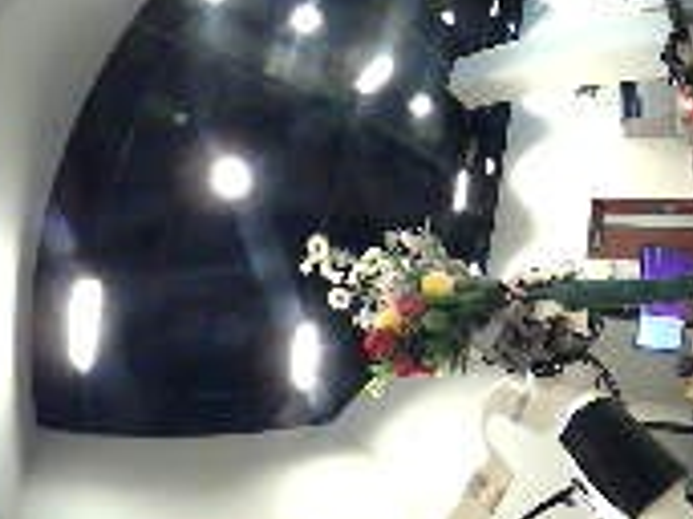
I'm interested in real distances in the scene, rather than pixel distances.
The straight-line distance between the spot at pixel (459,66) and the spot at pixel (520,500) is 492 cm.
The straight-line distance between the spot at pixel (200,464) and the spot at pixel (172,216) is 198 cm.
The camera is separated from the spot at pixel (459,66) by 369 cm.
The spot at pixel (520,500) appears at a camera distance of 142 cm.
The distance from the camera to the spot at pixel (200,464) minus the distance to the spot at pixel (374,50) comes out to -107 cm.
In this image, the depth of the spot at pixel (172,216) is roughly 253 cm.
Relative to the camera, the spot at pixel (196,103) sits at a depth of 248 cm.
